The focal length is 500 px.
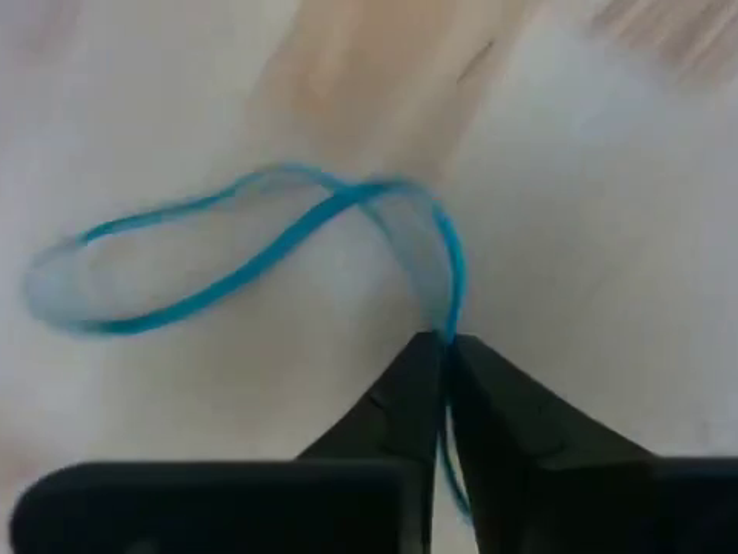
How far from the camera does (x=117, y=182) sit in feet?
0.345

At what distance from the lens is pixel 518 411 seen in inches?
2.71

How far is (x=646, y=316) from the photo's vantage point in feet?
0.314

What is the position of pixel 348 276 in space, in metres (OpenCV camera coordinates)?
(-0.004, 0.000, 0.102)

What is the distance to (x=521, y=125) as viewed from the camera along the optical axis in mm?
95

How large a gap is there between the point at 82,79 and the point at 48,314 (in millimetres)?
49

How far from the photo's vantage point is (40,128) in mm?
106

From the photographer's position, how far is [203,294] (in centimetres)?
10.5

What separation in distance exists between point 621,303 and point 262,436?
7.9 cm

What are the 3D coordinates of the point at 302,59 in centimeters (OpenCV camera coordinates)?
(-1.3, -4.3, 9.9)

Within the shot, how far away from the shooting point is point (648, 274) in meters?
0.095

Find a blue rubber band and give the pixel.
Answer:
[248, 245]

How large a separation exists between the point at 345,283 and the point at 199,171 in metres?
0.037

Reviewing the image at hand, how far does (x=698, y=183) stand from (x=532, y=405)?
59 mm

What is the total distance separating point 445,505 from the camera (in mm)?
103
